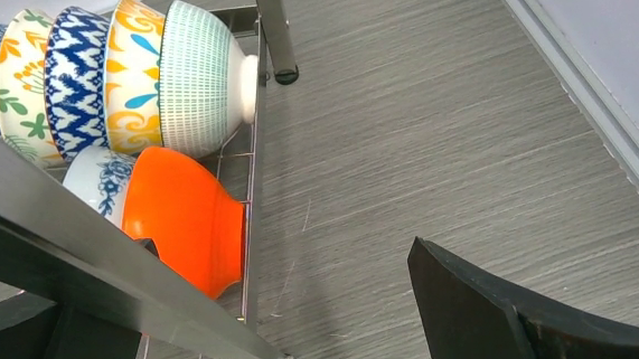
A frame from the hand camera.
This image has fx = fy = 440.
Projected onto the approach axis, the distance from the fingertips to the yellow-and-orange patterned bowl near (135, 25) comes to seven inches.
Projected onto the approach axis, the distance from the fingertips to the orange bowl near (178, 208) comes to two inches.
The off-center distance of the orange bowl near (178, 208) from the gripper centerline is two inches left.
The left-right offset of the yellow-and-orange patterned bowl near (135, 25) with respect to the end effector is four inches left.
